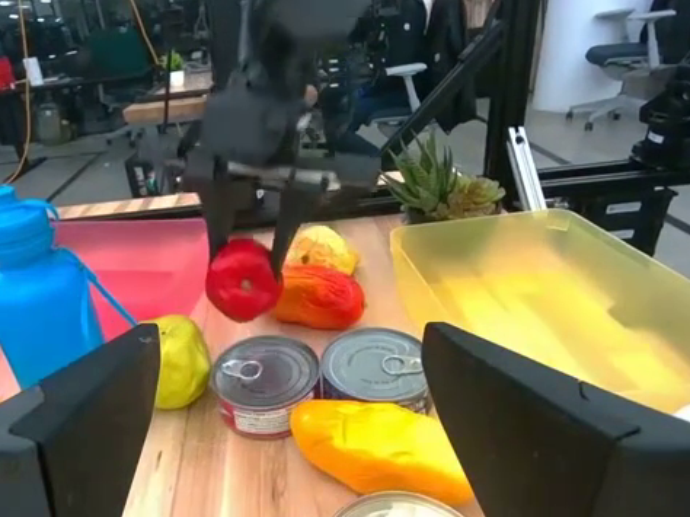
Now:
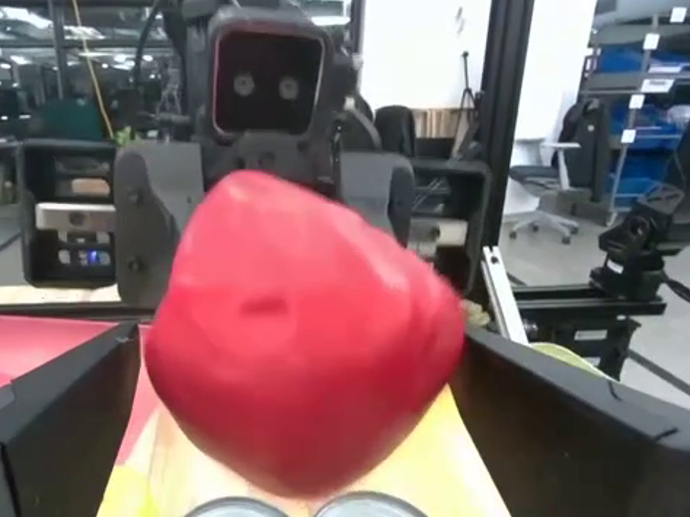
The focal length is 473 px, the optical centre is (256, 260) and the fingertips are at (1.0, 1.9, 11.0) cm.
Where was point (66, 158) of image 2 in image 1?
[114, 89]
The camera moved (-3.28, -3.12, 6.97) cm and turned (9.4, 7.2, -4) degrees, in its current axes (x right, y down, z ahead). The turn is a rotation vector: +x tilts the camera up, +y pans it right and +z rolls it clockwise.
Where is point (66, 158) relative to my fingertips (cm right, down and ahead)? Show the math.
Match in image 1: (114, 89)
Lens distortion: small
Corrected for the turn = (114, 89) rotated by (-9.4, -7.2, 4) degrees = (65, 156)
Shift in y = 156 − 158 = -2 px, too small to triangulate
Depth ≈ 18.7 cm
Right of the camera = (x − centre x) × depth ÷ focal length = (66 − 256) × 18.7 ÷ 473 = -7.5 cm
Down from the camera = (y − centre y) × depth ÷ focal length = (158 − 260) × 18.7 ÷ 473 = -4.0 cm
From the fingertips = (right, down, depth) − fingertips = (-7.5, -4.0, 18.7) − (1.0, 1.9, 11.0) = (-8.5, -5.9, 7.7) cm
Would the fingertips close on that exact spot? no
